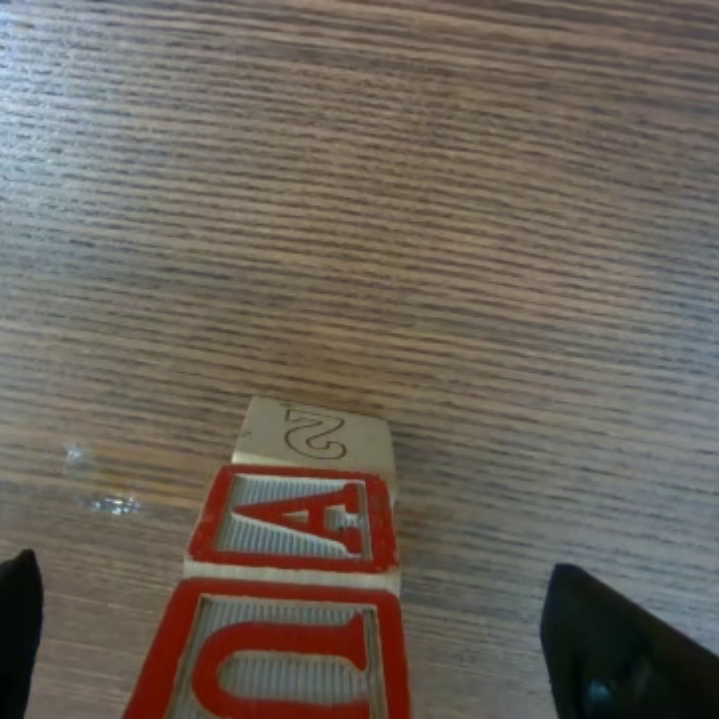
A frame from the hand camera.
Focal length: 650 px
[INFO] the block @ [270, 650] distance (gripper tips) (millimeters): 18
